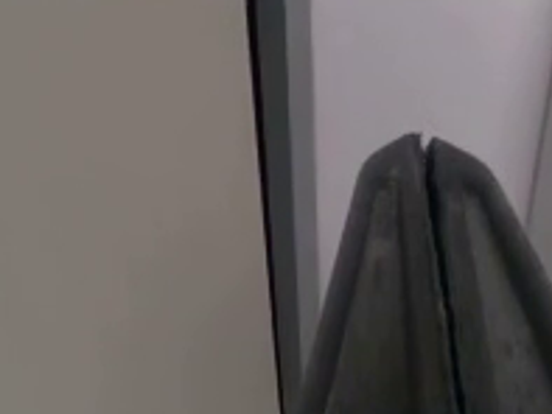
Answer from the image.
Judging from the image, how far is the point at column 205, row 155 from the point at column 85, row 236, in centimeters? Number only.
6.1
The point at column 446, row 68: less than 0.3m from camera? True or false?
false
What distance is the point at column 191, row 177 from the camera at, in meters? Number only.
0.340
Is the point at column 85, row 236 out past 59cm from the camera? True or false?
false
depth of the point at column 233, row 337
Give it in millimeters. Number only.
389
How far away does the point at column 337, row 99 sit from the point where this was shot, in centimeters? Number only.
62.3
